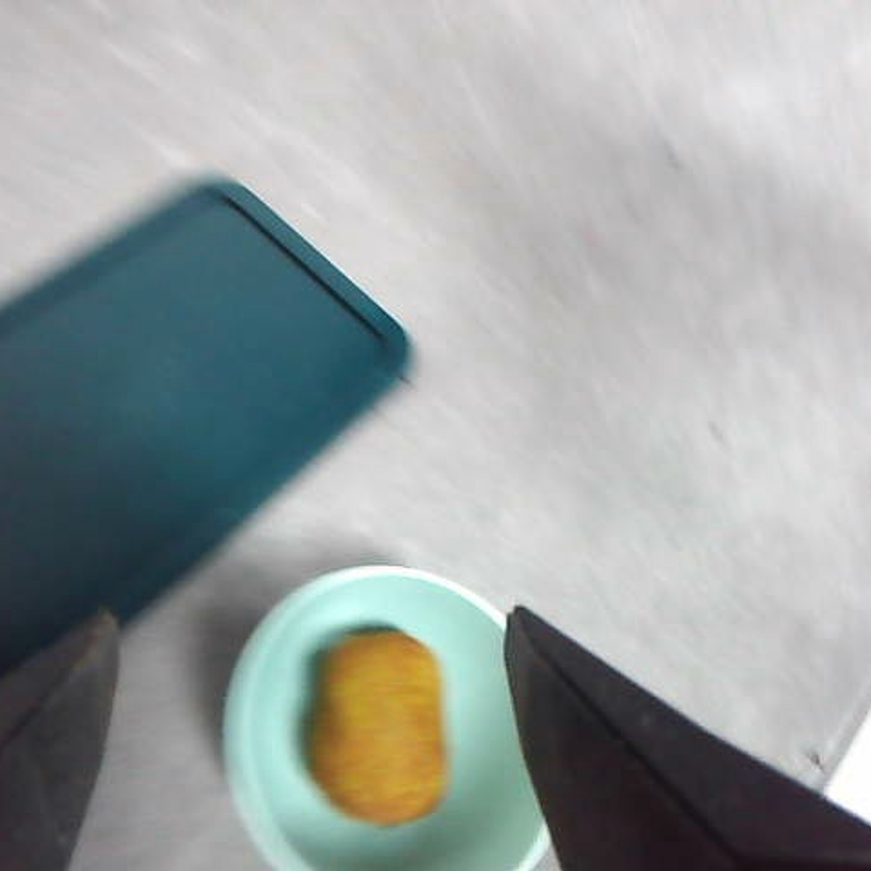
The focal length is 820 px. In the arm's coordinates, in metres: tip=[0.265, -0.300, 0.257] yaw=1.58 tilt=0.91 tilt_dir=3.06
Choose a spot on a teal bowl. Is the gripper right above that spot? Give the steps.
Teal bowl: pixel (489, 826)
Where the gripper would land: (254, 824)
Offset right in the image ≈ 0.086 m
Offset up in the image ≈ -0.004 m
Image right, in the arm's axes = (cos(yaw), sin(yaw)) = (cos(1.58), sin(1.58)) = (-0.009, 1.000)
Image up, in the arm's axes = (-sin(yaw), cos(yaw)) = (-1.000, -0.009)
Move = offset right × image right + offset up × image up = 0.086 × (-0.009, 1.000) + (-0.004) × (-1.000, -0.009) = (0.003, 0.086) m
Target = tip + move = (0.265, -0.300) + (0.003, 0.086) = (0.268, -0.214) m
Length of the move = √(0.003² + 0.086²) = 0.086 m
Lined up (within 0.02 m)? 0.086 ≥ 0.02, so no
